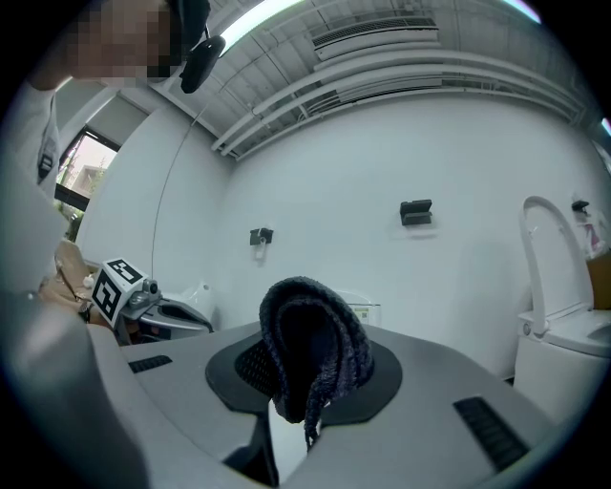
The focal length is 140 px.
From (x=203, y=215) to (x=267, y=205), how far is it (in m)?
1.051

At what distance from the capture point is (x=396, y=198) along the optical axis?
780mm

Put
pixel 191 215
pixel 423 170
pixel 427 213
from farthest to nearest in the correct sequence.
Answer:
pixel 191 215, pixel 423 170, pixel 427 213

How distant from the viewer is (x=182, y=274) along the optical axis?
54.13 inches

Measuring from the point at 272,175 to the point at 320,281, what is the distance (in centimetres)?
124.5

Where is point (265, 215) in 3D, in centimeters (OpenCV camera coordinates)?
(-37.8, -27.9, 131.0)

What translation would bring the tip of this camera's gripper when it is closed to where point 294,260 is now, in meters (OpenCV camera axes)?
(-0.075, 0.053, 0.901)

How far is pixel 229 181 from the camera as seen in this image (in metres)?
2.046

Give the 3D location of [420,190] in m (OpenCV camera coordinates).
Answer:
(0.695, -0.333, 0.713)

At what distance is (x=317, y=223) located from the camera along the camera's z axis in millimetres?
1002

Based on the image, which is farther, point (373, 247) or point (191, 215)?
point (191, 215)

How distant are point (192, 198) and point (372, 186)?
2.043 m

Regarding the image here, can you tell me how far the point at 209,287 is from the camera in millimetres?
1100

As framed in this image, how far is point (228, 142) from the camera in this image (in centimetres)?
183.2

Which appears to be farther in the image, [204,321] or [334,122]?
[334,122]

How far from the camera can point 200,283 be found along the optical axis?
1.082 meters

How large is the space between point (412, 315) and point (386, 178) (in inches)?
33.19

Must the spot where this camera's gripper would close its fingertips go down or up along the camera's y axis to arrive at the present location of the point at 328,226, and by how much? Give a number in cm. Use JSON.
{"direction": "up", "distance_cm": 17.6}

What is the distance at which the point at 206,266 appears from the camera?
1.638m

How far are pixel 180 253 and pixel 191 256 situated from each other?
5.25 inches

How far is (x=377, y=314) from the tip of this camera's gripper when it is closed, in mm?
447

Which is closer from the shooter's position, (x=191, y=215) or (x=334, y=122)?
(x=334, y=122)

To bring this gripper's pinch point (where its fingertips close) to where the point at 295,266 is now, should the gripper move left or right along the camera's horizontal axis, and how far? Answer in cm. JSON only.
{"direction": "left", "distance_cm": 6.7}

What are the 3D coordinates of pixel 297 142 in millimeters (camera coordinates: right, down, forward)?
(-103, -1189, 1469)

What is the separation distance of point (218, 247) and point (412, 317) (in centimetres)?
192.9

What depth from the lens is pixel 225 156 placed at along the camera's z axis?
197.8cm

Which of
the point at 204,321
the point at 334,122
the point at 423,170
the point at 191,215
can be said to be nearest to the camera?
the point at 204,321
